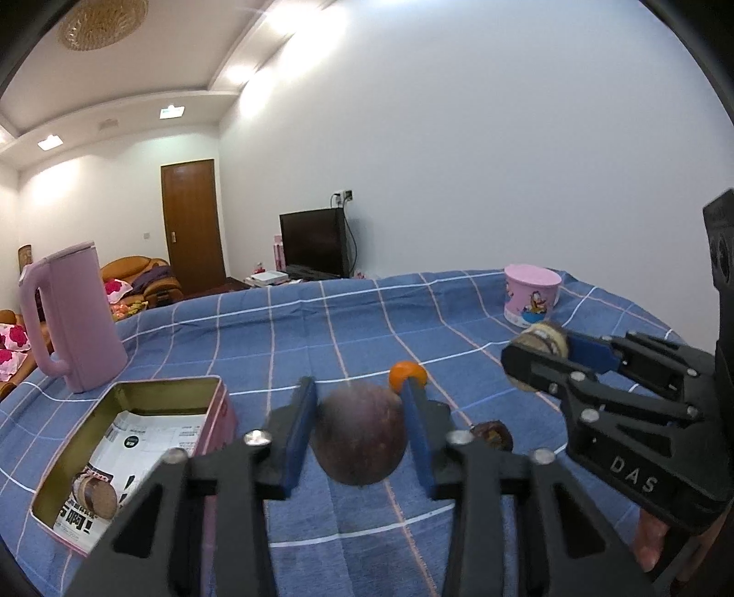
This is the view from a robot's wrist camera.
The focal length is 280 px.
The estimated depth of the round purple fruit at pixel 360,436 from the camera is 10.2 cm.
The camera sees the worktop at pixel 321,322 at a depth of 42.9 cm.
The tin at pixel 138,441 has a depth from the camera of 19.7 cm.
